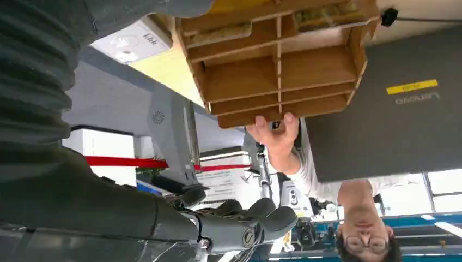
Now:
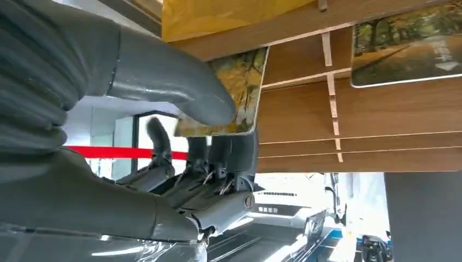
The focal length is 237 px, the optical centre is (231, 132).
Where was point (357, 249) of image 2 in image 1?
[293, 232]
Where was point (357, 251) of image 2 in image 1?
[293, 233]
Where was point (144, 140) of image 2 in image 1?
hidden
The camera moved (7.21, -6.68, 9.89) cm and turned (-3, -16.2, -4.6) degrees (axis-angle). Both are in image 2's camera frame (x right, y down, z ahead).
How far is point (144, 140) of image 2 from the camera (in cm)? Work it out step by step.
Match in image 1: hidden, so can't triangulate
Depth ≈ 353.8 cm
